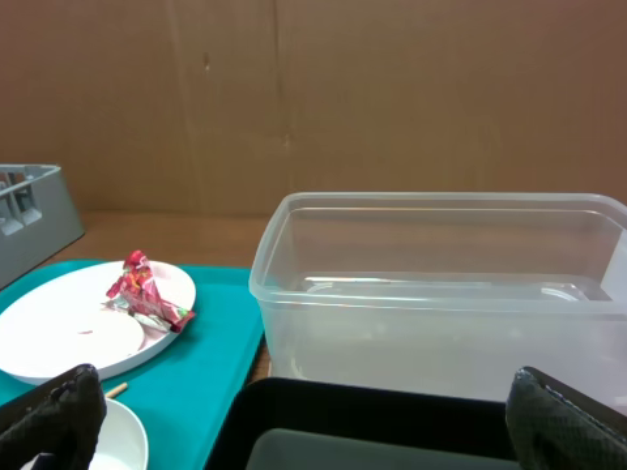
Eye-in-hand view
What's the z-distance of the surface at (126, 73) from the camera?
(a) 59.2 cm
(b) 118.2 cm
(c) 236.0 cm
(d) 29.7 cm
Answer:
(a) 59.2 cm
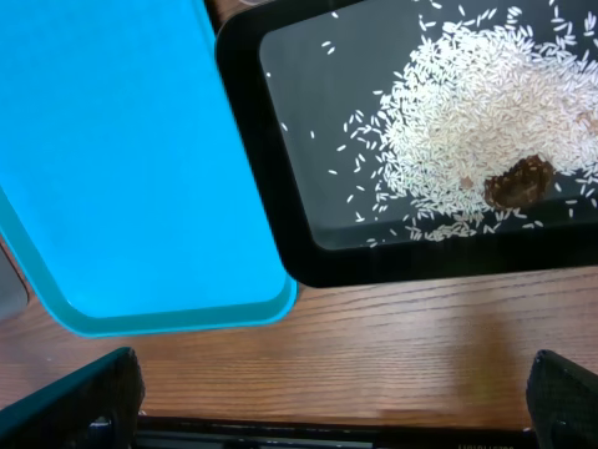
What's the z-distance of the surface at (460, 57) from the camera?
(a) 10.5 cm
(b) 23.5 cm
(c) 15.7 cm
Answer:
(b) 23.5 cm
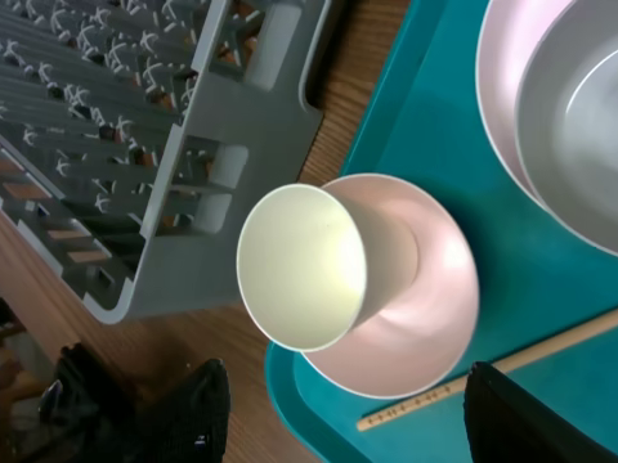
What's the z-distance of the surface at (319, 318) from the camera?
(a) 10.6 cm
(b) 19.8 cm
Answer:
(b) 19.8 cm
